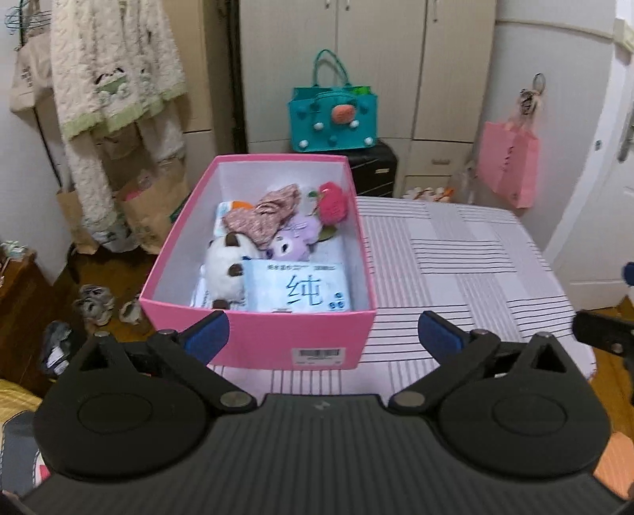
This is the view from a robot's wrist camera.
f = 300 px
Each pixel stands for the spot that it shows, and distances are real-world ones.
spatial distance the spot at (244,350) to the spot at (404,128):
116 centimetres.
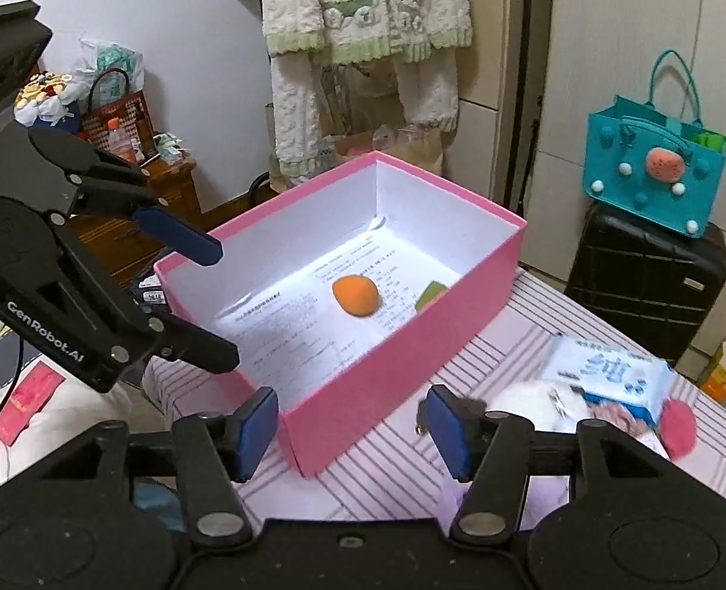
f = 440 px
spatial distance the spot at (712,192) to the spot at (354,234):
71 centimetres.
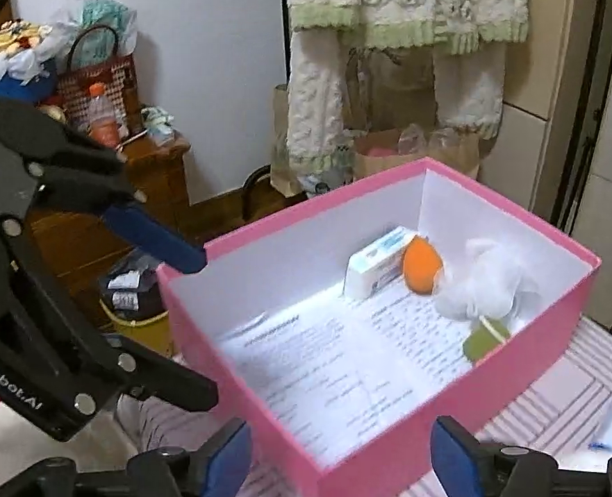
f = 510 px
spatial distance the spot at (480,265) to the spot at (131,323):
85 centimetres.
